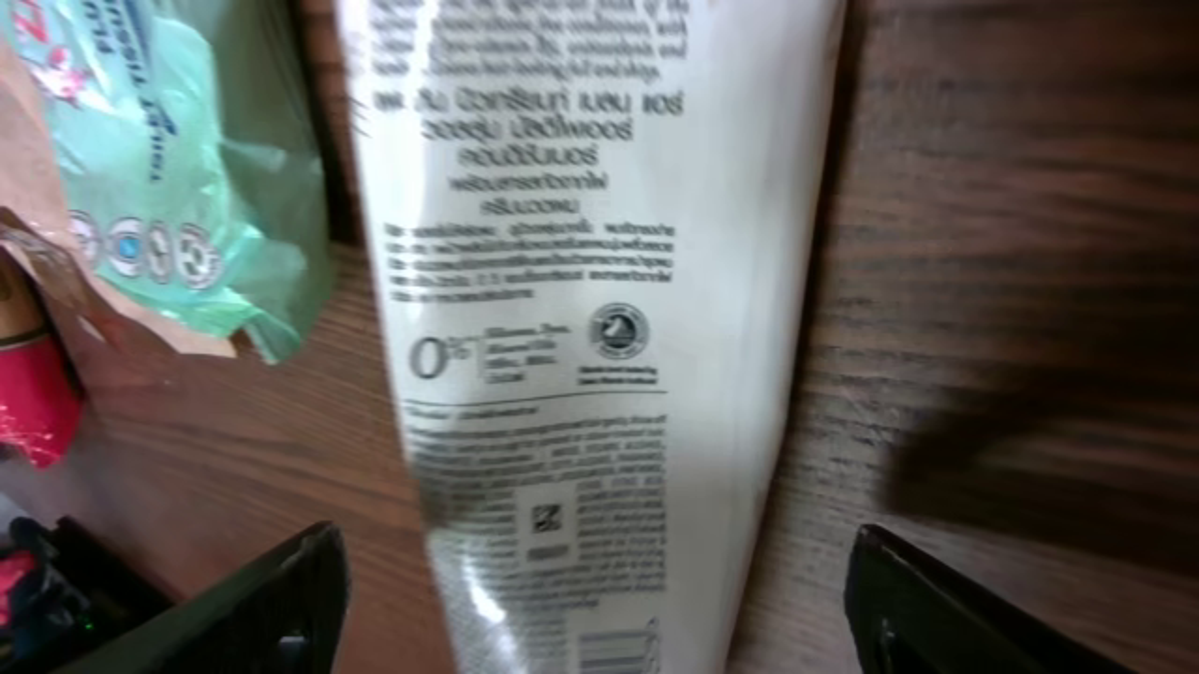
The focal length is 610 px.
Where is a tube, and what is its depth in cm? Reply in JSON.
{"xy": [589, 131], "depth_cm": 6.9}
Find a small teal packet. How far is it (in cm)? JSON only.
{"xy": [169, 77], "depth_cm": 12.2}
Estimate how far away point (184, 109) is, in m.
0.123
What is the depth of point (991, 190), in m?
0.076
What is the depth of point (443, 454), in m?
0.079
